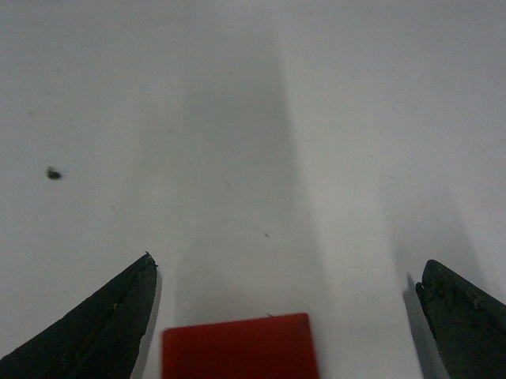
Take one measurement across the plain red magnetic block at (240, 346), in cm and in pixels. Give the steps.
Real size ≈ 4.6 cm
Opposite edges: (163, 346), (312, 346)
Size in pixels = 312 - 163 = 149 px
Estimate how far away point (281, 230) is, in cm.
11.7
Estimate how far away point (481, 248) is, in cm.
11.5
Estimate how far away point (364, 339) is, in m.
0.102
